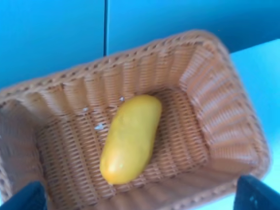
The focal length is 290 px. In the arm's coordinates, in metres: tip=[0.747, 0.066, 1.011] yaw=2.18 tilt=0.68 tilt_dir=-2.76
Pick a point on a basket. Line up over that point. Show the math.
Basket: at (256, 145)
Spot straight below the gripper: (92, 194)
Gap right in the image ≈ 0.177 m
Gap up in the image ≈ 0.051 m
Image right, in the arm's axes = (cos(yaw), sin(yaw)) = (cos(2.18), sin(2.18)) = (-0.572, 0.820)
Image up, in the arm's axes = (-sin(yaw), cos(yaw)) = (-0.820, -0.572)
Move = gap right * image right + gap up * image up = 0.177 * (-0.572, 0.820) + 0.051 * (-0.820, -0.572) = (-0.143, 0.116) m
Goal = tip + move = (0.747, 0.066) + (-0.143, 0.116) = (0.604, 0.182) m
Length of the move = sqrt((-0.143)^2 + 0.116^2) = 0.184 m
Already lined up (within 0.02 m)? 0.184 >= 0.02, so no
